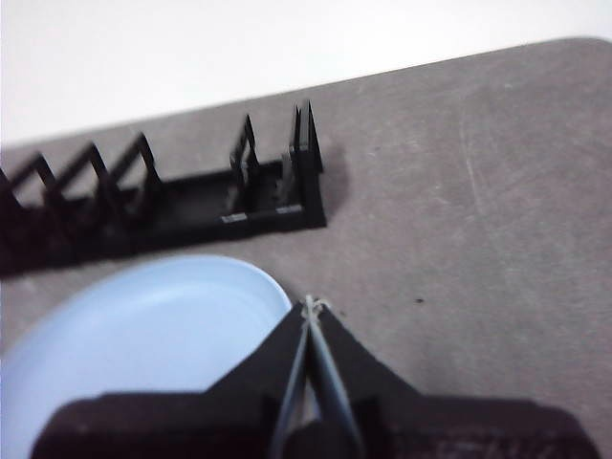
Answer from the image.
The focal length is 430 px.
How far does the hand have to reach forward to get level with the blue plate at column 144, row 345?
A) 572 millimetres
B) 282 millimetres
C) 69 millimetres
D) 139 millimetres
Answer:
D)
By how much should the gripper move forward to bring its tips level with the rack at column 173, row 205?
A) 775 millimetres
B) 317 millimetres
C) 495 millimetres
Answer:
B)
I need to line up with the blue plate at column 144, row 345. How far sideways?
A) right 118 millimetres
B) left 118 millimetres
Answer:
B)
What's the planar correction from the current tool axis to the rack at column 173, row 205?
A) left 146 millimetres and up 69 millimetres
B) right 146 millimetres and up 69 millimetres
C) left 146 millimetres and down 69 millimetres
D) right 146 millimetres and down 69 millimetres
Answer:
C)
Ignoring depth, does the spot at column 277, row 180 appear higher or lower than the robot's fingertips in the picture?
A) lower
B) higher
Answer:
B)
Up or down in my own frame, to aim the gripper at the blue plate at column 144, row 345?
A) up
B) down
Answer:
B)
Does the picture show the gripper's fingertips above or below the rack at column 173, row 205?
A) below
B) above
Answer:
A)
